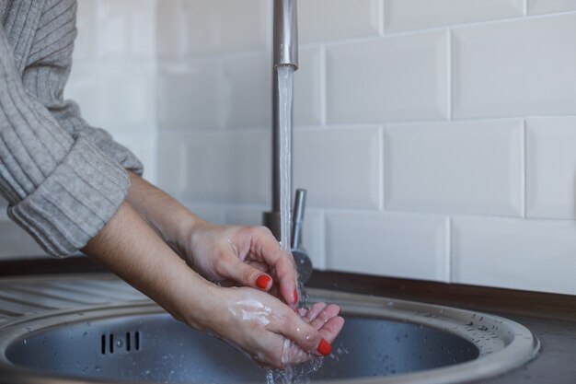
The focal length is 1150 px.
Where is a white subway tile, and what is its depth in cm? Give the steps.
Position in the image: (455, 168)
Edges: (385, 168), (522, 168)
Span in pixels = 522 − 385 = 137 px
Physical span ≈ 19.3 cm
Distance = focal length × physical span ÷ span in pixels = 1150 × 19.3 ÷ 137 = 162.0 cm
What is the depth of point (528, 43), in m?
1.55
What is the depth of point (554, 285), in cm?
153.3
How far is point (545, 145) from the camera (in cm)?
153.9
